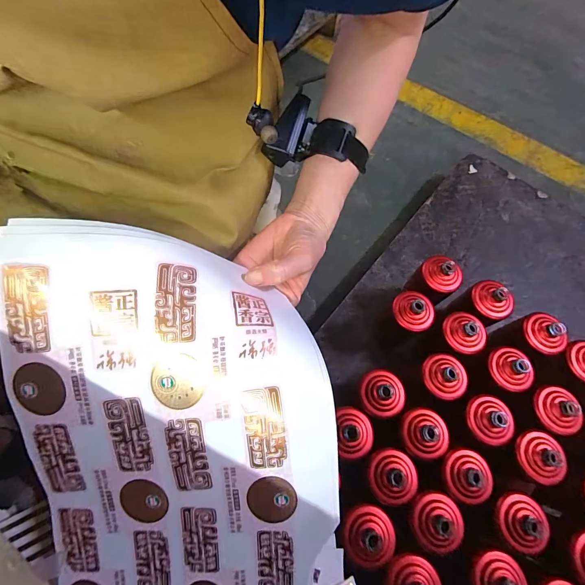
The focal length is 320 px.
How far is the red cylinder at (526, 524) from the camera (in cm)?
50.0
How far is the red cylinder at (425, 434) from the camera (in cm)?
53.9
